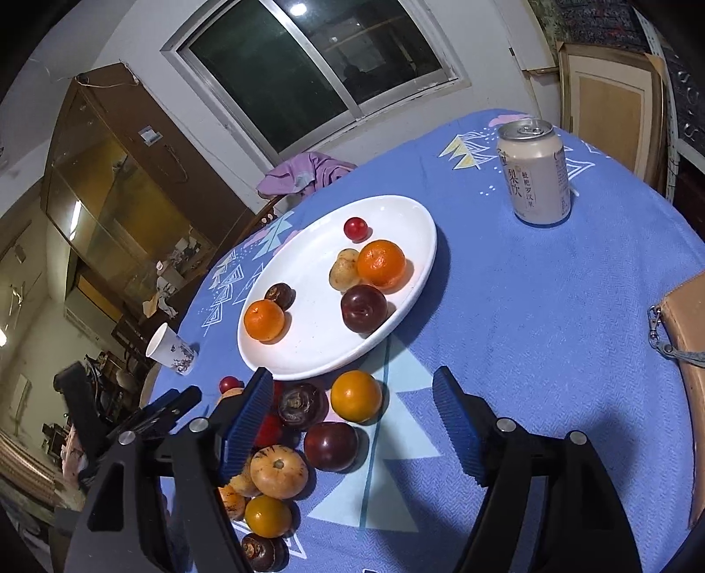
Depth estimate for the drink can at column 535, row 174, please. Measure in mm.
170 millimetres
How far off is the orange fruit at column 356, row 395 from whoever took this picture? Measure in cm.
17.6 centimetres
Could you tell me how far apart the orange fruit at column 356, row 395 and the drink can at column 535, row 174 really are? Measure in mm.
224 millimetres
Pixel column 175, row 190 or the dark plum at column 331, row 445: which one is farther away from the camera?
pixel column 175, row 190
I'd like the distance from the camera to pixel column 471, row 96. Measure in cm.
92.1 centimetres
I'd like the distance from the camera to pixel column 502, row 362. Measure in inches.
6.4 inches
